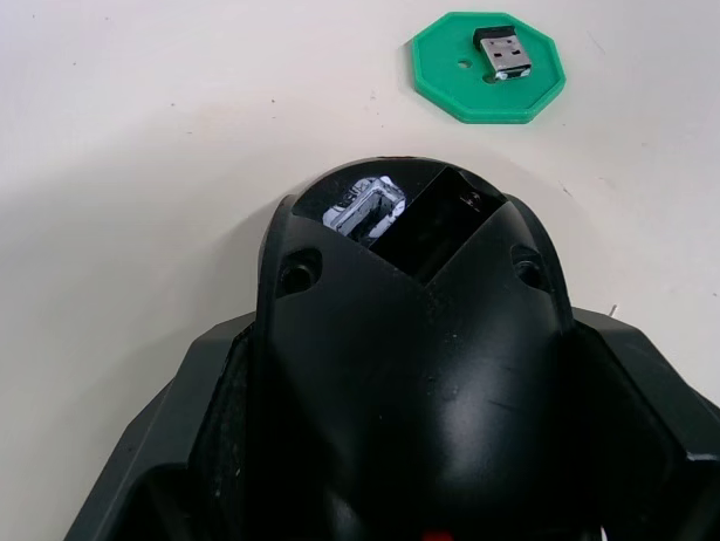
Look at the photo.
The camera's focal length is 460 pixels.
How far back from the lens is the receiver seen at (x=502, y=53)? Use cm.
14.7 centimeters
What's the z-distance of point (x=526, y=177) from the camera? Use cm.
13.6 centimeters
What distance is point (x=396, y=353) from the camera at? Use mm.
76 millimeters
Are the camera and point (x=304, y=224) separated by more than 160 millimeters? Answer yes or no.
no
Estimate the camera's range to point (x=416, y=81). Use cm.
14.7 centimeters
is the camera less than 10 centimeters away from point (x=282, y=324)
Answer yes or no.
yes
